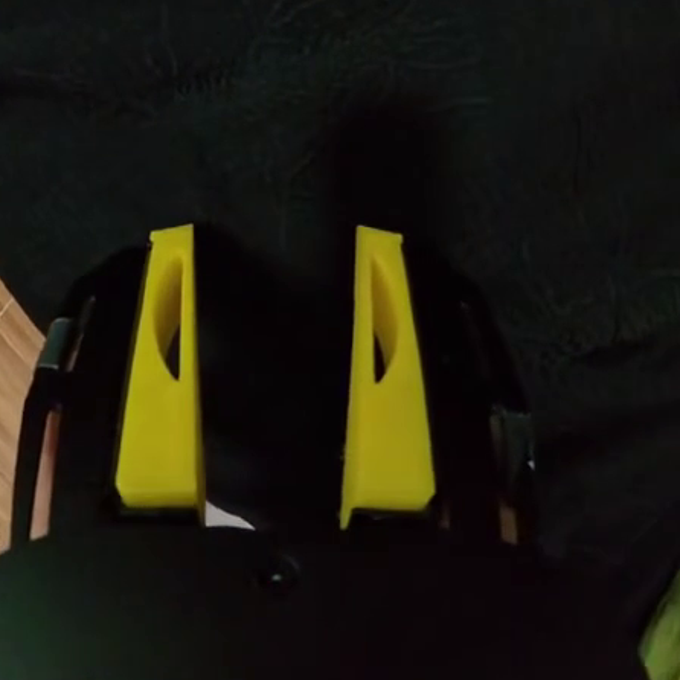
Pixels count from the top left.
Between the surface at (644, 125) and the surface at (255, 461), which is further from where the shot was taken?
the surface at (255, 461)
Tell me the distance between the camera and the surface at (113, 170). Answer in inches. No need to be exact.
7 inches
Kindly provide the distance between the surface at (5, 198) and the surface at (644, 125). Answer in inches. No need to be exact.
13 inches
